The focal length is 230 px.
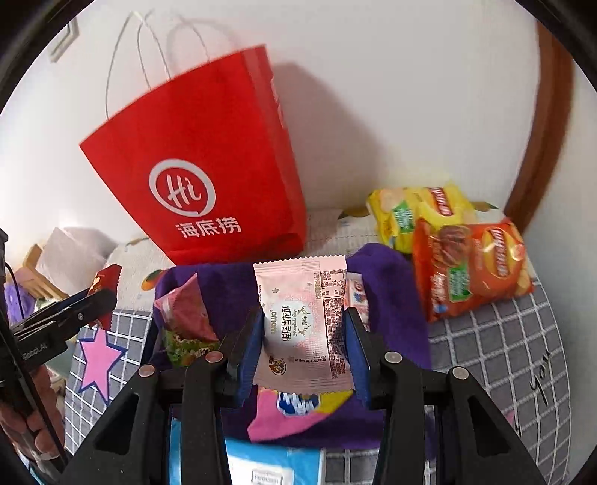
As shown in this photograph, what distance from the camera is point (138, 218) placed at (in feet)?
0.87

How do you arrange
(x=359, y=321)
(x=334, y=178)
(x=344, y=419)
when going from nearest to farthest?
1. (x=359, y=321)
2. (x=344, y=419)
3. (x=334, y=178)

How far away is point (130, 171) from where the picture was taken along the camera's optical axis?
0.669 feet

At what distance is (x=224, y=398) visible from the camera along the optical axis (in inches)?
2.41

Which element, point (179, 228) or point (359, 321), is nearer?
point (359, 321)

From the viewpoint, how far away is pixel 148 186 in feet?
0.73

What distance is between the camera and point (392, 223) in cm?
28.2

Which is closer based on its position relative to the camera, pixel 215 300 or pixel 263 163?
pixel 263 163

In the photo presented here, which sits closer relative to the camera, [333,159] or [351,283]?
[351,283]

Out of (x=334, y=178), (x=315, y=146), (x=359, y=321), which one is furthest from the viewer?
(x=334, y=178)

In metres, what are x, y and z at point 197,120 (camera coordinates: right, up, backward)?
(-0.089, 0.108, -0.170)

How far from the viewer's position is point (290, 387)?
9.7 centimetres

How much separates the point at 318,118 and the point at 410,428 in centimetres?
33.1

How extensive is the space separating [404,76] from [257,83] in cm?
20.8

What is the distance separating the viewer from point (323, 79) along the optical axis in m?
0.24

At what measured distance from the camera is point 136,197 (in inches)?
9.26

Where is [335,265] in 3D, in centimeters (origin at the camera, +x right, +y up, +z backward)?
(1.9, -1.2, -11.9)

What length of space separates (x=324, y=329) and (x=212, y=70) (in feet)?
0.66

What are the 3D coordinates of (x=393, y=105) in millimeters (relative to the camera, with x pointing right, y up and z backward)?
(131, 194, -264)

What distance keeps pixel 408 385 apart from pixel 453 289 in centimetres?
20.9

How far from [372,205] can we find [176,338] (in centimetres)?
31.2

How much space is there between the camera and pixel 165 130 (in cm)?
17.2
